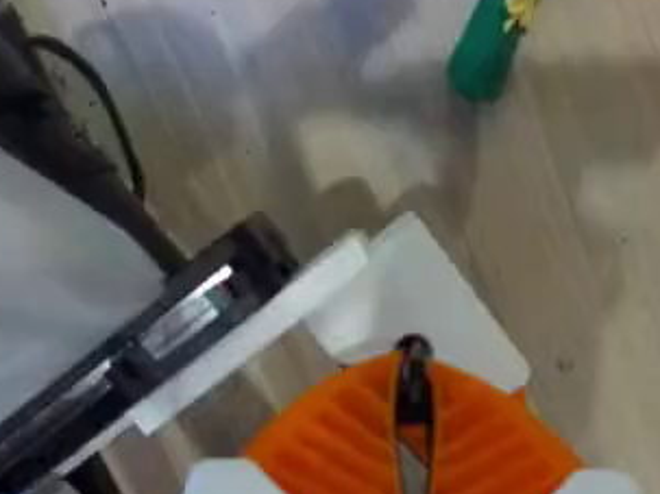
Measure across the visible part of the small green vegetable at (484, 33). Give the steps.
Actual span ≈ 2.3 cm
Opposite edges: (465, 25), (517, 48)
Span in pixels = √((517 − 465)² + (48 − 25)²) = 57 px
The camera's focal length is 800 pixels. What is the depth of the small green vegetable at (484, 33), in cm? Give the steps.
Depth = focal length × actual span / span in pixels = 800 × 2.3 / 57 = 32.3 cm
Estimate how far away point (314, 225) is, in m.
0.371
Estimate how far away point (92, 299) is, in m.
0.177
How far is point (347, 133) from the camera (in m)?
0.357
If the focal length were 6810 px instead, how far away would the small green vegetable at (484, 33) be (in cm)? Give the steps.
Depth = focal length × actual span / span in pixels = 6810 × 2.3 / 57 = 274.8 cm
